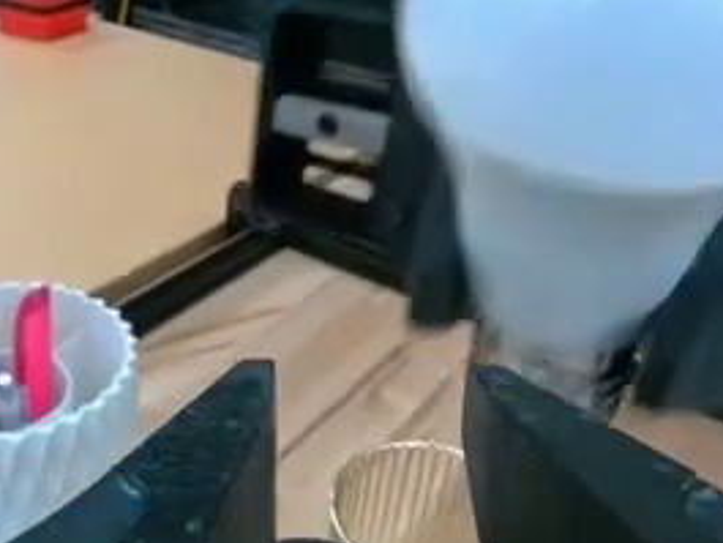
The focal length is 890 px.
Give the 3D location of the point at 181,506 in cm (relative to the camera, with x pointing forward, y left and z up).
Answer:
(6.7, 1.4, -1.8)

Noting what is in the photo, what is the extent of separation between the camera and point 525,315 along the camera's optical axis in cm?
15.0

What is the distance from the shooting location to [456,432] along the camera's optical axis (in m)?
0.565

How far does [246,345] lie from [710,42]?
53.0cm

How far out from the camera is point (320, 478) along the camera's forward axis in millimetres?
513

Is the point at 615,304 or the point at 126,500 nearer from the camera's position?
the point at 126,500

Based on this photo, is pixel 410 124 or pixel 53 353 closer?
pixel 410 124

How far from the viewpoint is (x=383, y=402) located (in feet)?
1.917

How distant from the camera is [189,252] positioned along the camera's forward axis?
0.759m

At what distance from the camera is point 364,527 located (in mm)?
464

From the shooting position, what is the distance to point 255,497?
0.276 feet

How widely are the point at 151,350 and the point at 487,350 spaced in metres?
0.479

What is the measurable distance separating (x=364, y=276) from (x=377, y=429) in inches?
7.76

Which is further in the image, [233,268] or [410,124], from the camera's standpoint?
[233,268]

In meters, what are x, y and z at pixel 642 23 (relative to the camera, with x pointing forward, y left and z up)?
(0.118, -0.036, 0.032)

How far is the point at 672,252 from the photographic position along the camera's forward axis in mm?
144
